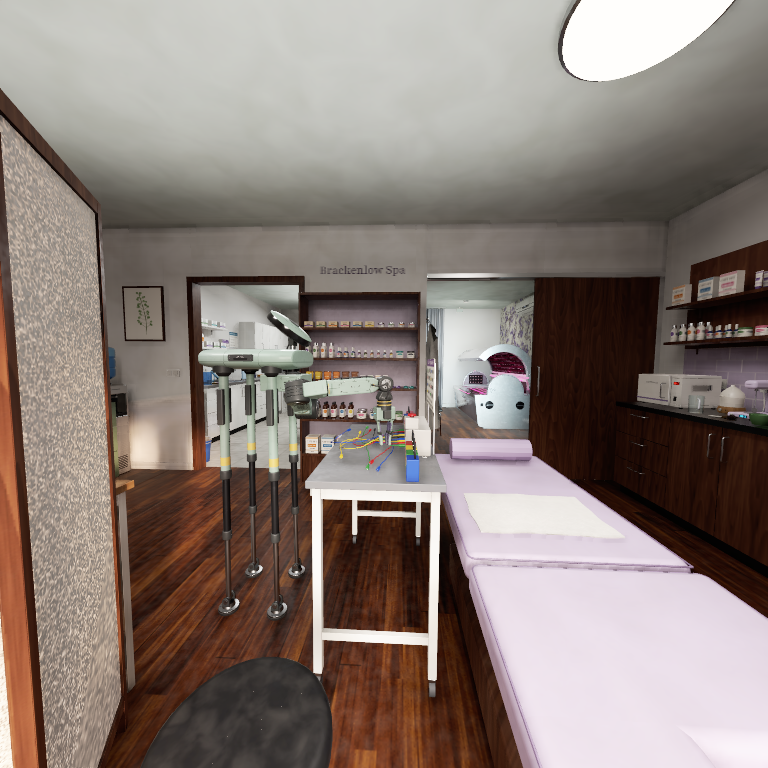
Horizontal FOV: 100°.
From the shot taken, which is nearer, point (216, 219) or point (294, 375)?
point (294, 375)

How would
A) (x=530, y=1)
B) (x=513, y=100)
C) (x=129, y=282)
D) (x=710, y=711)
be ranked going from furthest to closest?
1. (x=129, y=282)
2. (x=513, y=100)
3. (x=530, y=1)
4. (x=710, y=711)

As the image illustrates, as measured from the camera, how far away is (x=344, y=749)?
1.02m

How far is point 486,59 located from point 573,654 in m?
2.26

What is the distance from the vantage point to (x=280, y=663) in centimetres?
72.4

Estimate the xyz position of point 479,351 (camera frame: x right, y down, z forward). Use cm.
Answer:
(191.9, -65.3, 640.2)

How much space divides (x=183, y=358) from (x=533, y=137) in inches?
147.44

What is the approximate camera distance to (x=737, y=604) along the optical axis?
32.24 inches

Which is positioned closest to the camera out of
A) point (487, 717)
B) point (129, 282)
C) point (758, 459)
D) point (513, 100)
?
point (487, 717)

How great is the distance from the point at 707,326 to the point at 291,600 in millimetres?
3657

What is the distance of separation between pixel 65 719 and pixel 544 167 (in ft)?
11.22

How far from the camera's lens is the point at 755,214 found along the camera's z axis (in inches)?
94.79

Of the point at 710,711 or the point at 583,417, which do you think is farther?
the point at 583,417

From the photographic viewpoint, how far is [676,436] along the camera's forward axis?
94.70 inches

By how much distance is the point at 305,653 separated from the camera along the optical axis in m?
1.36

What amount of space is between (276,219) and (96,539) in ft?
10.31

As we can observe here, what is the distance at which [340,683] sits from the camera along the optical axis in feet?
4.05

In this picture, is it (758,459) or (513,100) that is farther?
(758,459)

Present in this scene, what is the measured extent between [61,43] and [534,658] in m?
2.87

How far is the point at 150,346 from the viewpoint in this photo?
355.0 centimetres

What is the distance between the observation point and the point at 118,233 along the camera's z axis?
11.414 feet

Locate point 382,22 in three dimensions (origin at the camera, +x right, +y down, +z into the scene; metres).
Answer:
(-0.006, -1.522, 1.342)

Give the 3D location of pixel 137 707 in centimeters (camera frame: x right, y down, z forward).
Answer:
(-88.6, 116.2, 114.5)
